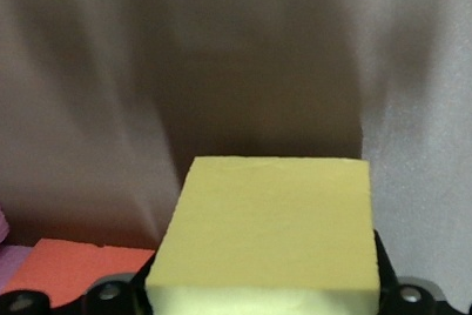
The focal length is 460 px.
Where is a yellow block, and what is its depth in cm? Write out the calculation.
Position in the image: (262, 281)
Edges: (154, 263), (376, 263)
Size in pixels = 376 − 154 = 222 px
Real size ≈ 5.6 cm
Distance from the camera = focal length × real size / size in pixels = 460 × 5.6 / 222 = 11.6 cm
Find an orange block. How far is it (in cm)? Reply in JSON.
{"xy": [61, 269], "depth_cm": 18.9}
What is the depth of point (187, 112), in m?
0.166
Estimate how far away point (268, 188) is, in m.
0.138
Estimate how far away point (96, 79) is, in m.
0.164
